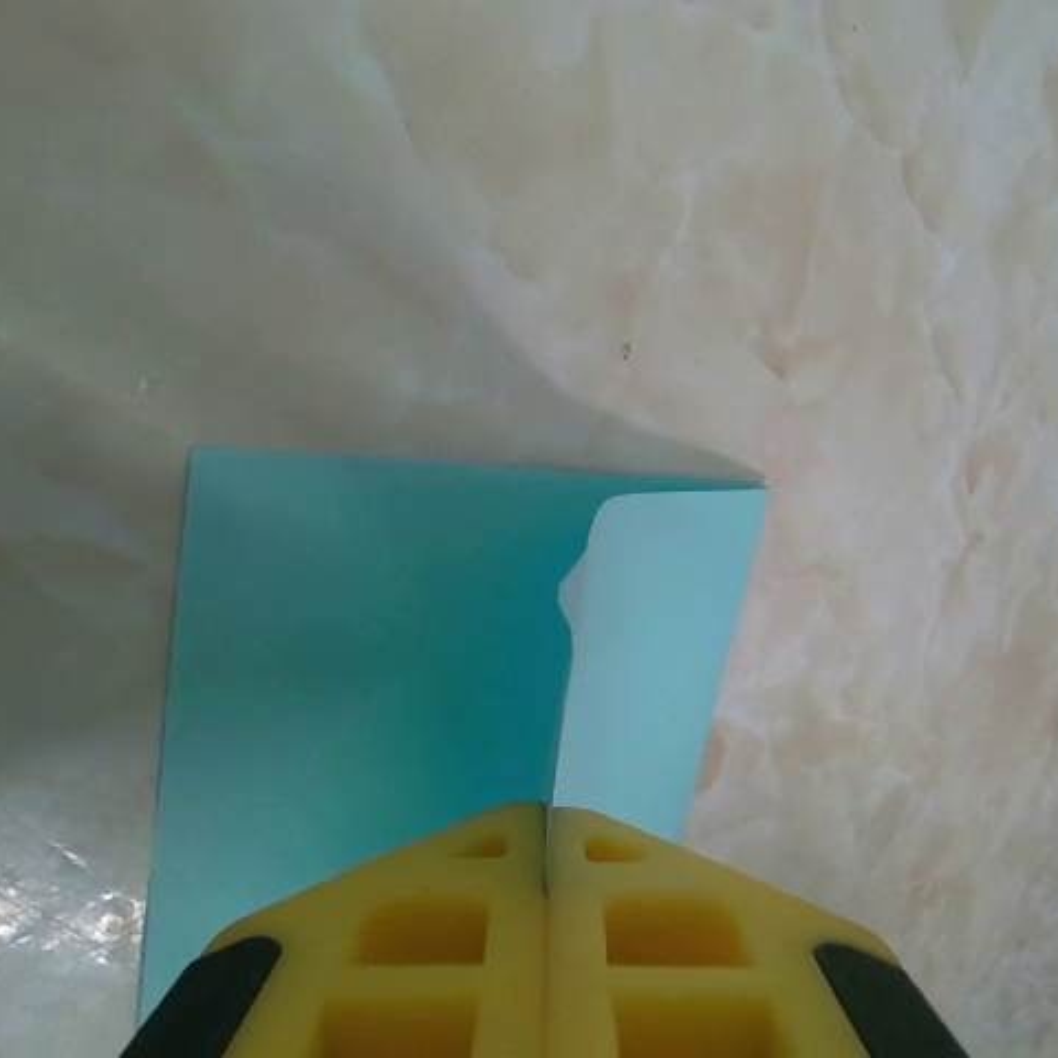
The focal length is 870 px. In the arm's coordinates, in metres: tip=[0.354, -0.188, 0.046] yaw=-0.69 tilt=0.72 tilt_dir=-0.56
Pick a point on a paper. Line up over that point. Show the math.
Paper: pixel (373, 666)
Spot straight below the gripper: (395, 729)
Offset right in the image: about -0.003 m
Offset up in the image: about 0.011 m
Image right, in the arm's axes = (cos(yaw), sin(yaw)) = (cos(-0.69), sin(-0.69)) = (0.771, -0.637)
Image up, in the arm's axes = (-sin(yaw), cos(yaw)) = (0.637, 0.771)
Move = offset right * image right + offset up * image up = -0.003 * (0.771, -0.637) + 0.011 * (0.637, 0.771) = (0.005, 0.010) m
Target = tip + move = (0.354, -0.188) + (0.005, 0.010) = (0.359, -0.178) m
Length of the move = sqrt(0.005^2 + 0.010^2) = 0.011 m
Lined up before the move (within 0.02 m)? 0.011 < 0.02, so yes
